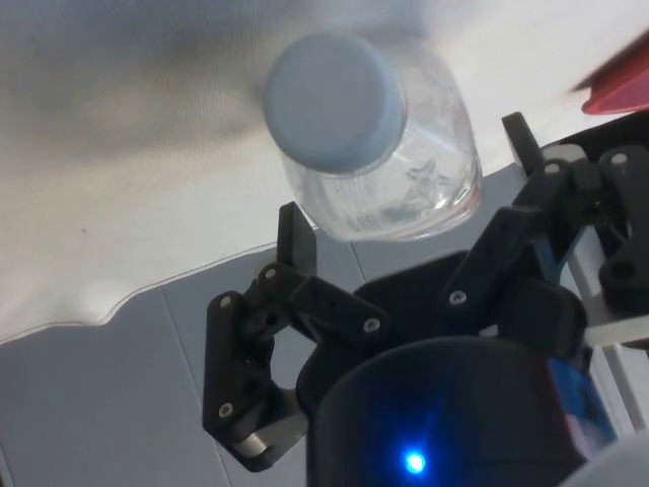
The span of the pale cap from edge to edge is 3.2 centimeters.
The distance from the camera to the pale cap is 14.2 centimeters.
